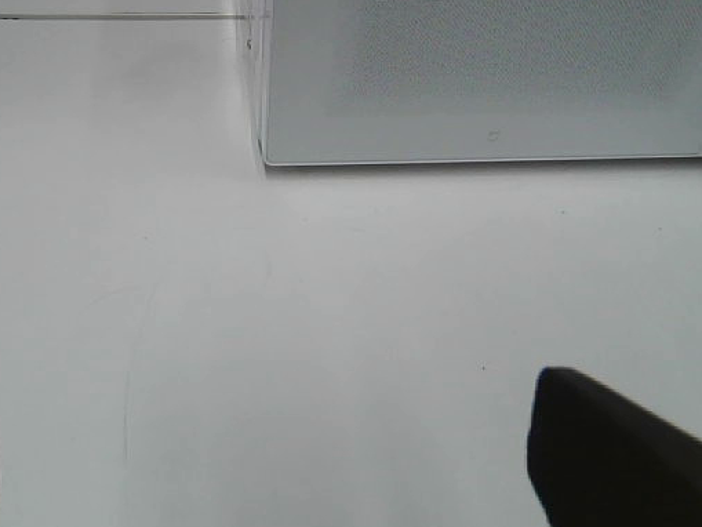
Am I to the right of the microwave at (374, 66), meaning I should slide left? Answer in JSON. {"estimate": false}
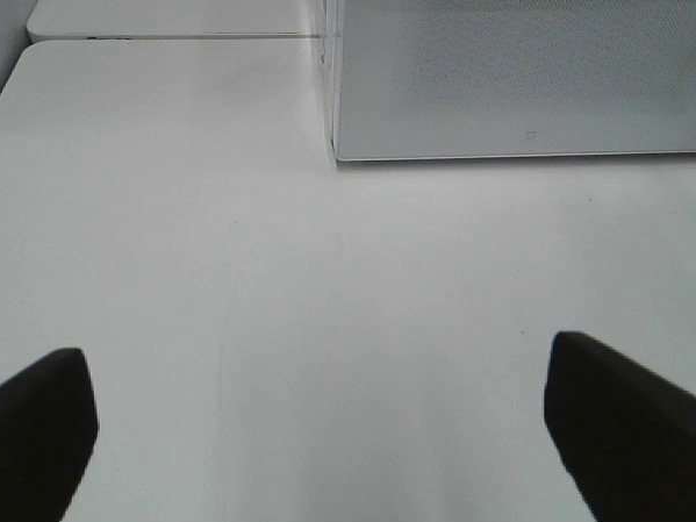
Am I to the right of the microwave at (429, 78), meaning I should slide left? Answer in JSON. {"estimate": false}
